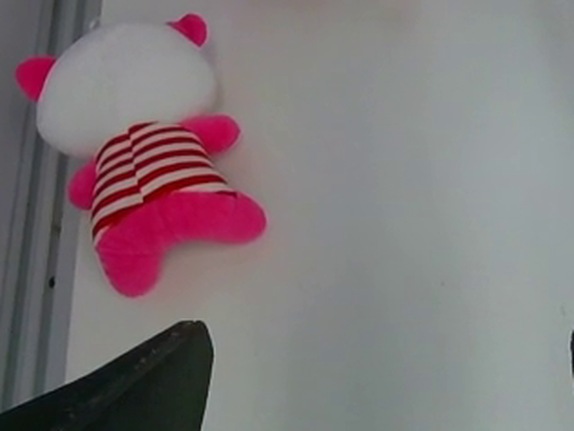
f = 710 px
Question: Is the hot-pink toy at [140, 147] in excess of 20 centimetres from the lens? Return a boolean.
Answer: True

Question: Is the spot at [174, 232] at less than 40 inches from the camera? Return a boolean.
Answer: True

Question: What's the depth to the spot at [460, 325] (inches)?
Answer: 18.6 inches.

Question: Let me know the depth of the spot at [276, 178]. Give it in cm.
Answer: 54.7 centimetres.

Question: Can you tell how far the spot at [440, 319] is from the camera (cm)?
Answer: 47.7 centimetres.

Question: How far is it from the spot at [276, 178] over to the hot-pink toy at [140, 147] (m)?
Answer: 0.105 metres.

